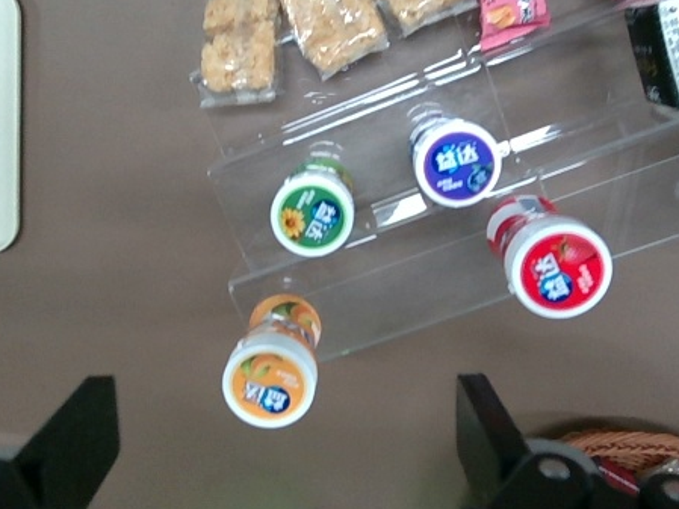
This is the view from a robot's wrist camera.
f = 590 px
How much farther forward along the tool axis is the orange-lidded bottle than the fingertips?

The gripper's remaining advance to be level with the orange-lidded bottle is 17.2 centimetres.

What's the end-effector-frame vertical offset between the gripper's line and the green gum?

To line the gripper up with the green gum in its own frame, it must move 0.4 centimetres up.

how far left or right do the fingers have to go to be in line with the orange-lidded bottle

The TCP must translate sideways to align with the orange-lidded bottle, by 2.3 centimetres to the left.

What is the remaining forward travel for the fingers to reach the green gum?

Projected onto the approach axis, the distance from the fingertips to the green gum comes to 23.0 centimetres.

